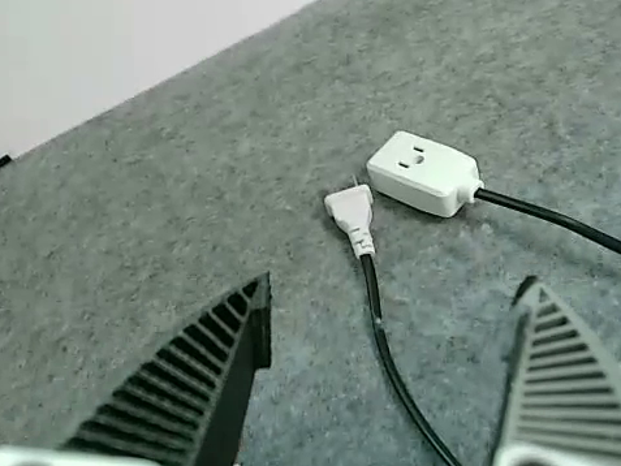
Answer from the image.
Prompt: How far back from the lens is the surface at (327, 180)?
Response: 32.0 centimeters

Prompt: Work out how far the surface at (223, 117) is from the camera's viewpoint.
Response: 38.1 centimeters

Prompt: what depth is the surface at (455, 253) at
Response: 26.9 centimeters

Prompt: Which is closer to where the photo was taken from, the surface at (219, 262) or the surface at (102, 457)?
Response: the surface at (102, 457)

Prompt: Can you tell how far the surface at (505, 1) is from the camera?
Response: 36.8 centimeters

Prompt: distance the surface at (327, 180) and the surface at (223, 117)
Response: 10.2 centimeters

